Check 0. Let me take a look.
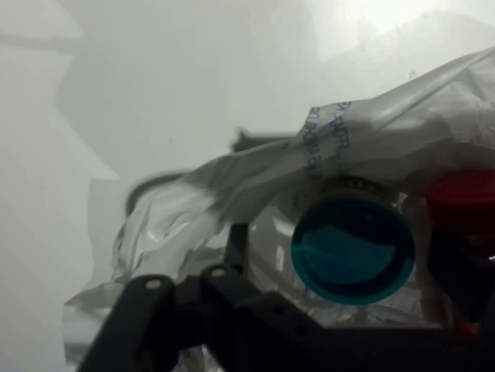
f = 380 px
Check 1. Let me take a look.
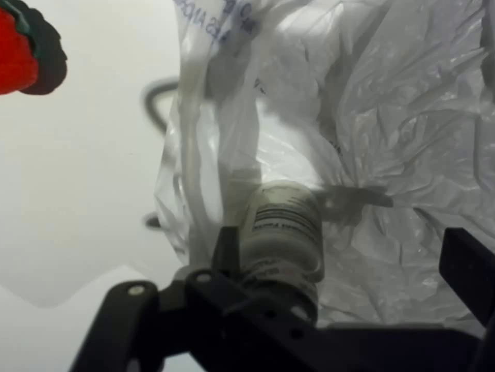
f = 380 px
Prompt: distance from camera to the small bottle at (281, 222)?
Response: 7.0 inches

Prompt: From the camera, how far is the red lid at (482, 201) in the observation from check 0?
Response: 5.8 inches

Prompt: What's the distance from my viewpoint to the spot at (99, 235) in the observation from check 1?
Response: 10.1 inches

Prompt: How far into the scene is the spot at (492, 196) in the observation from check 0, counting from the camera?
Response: 5.8 inches

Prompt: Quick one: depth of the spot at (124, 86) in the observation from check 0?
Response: 8.9 inches

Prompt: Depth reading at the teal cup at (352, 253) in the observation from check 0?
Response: 6.2 inches

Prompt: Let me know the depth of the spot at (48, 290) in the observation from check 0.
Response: 11.5 inches

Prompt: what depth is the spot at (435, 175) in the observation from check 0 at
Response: 6.9 inches

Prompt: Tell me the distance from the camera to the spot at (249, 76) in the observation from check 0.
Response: 8.0 inches

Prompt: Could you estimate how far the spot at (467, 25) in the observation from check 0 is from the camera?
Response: 6.6 inches

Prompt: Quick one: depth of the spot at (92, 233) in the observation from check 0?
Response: 10.4 inches

